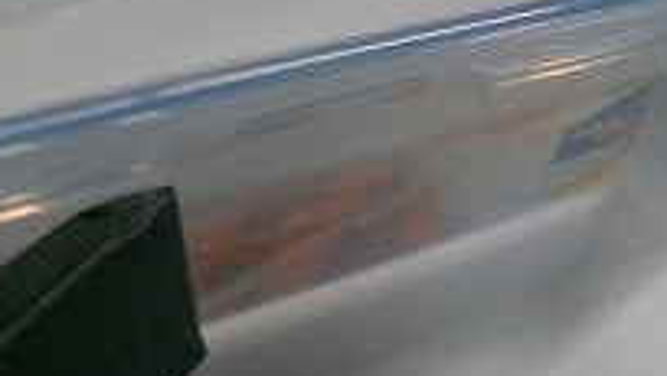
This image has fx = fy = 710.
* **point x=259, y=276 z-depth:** 0.144m.
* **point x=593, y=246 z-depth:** 0.168m.
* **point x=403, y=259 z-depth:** 0.164m.
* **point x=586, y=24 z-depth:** 0.124m.
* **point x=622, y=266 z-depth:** 0.165m.
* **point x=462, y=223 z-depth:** 0.163m.
